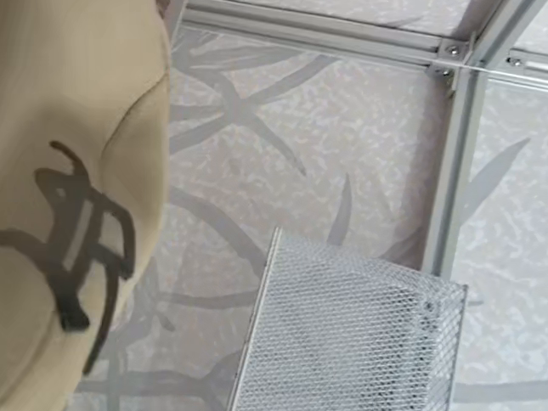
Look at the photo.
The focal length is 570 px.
Need depth of the point at 217,157 from the camera. Give it in mm. 775
Tell me if the point at 512,259 is nearer to the camera than 2000 mm. True or false? True
Farther one, the point at 292,253 or the point at 471,291? point at 471,291
